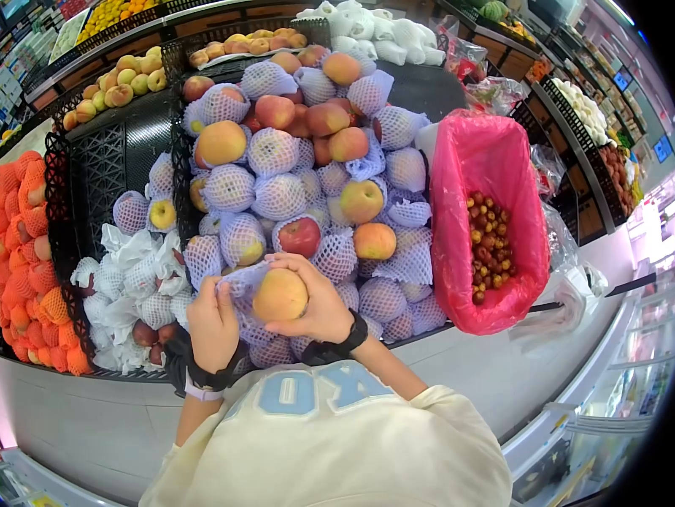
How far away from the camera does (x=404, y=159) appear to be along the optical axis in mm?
436

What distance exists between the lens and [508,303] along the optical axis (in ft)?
1.548

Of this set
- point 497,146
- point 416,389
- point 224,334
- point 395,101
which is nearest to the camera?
point 224,334

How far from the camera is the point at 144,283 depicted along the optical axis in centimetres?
41.0

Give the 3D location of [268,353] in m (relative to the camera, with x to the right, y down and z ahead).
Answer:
(-0.115, 0.175, 0.414)

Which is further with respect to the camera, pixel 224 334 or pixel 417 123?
pixel 417 123

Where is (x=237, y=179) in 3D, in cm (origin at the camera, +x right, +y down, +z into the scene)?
(-15.5, -11.6, 37.5)

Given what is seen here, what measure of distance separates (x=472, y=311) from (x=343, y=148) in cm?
38.0

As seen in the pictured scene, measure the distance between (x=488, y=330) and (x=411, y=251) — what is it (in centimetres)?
26.4

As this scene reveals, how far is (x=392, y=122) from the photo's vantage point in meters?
0.411

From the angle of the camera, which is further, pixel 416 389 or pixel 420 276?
pixel 420 276

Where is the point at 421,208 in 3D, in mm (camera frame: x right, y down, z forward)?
(147, -76, 430)

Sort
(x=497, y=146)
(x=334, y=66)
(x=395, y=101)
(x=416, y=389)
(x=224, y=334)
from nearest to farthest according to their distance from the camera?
(x=224, y=334) < (x=416, y=389) < (x=334, y=66) < (x=497, y=146) < (x=395, y=101)

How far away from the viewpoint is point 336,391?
0.256 meters

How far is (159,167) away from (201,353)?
1.184 feet

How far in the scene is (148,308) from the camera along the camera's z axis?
16.64 inches

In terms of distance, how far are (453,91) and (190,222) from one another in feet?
2.546

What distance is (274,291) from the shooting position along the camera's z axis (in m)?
0.290

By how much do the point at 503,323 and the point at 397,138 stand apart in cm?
45.8

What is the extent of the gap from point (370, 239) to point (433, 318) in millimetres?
212

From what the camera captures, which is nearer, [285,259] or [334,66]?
[285,259]

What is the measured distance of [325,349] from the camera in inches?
12.86

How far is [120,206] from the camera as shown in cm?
36.7
